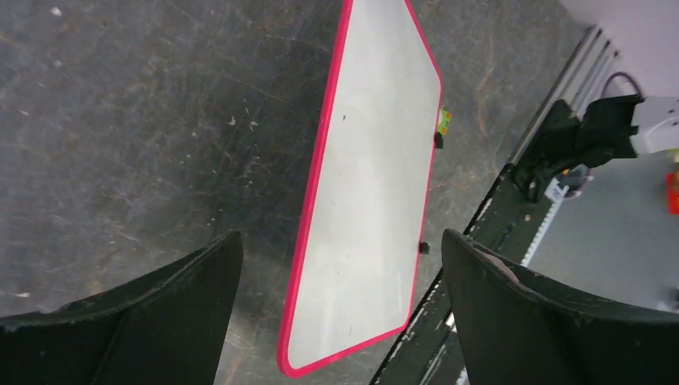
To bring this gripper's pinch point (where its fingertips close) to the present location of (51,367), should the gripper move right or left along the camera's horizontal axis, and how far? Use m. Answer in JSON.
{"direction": "left", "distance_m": 0.047}

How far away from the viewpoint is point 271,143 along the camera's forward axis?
43.0cm

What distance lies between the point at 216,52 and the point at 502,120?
0.449 metres

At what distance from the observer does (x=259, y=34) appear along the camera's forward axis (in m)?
0.434

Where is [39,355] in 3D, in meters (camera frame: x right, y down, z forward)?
(-0.048, 0.026, 0.054)

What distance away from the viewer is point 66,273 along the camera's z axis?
344mm

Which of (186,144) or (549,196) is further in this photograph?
(549,196)

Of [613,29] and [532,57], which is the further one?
[613,29]

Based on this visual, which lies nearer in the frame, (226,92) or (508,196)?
(226,92)

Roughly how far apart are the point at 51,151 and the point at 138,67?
0.402 ft

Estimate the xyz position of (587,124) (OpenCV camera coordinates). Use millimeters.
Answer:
(350, -99, 495)

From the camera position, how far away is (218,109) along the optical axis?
0.409m

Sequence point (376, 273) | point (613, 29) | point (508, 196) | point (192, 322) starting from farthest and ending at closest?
point (613, 29)
point (508, 196)
point (376, 273)
point (192, 322)

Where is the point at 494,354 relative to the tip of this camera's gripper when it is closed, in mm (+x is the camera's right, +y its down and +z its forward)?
(42, 24, -58)

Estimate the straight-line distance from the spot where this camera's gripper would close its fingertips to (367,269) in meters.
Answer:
0.186

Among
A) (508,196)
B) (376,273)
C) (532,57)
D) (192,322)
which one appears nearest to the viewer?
(192,322)

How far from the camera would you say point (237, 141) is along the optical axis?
1.361ft

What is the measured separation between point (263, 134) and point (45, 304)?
0.922 feet

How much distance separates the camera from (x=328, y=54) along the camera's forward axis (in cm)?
46.6

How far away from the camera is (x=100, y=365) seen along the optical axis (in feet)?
0.216

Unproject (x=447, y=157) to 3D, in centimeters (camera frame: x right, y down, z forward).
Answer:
(15.7, -5.5, 52.8)

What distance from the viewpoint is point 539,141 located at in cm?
58.8

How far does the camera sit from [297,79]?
448 millimetres

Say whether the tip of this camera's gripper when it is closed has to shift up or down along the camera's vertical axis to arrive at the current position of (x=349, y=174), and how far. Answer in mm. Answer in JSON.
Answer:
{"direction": "up", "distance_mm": 34}

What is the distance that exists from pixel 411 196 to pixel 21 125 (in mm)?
417

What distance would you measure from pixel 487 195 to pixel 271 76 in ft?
1.235

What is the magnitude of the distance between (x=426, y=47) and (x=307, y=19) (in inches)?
6.43
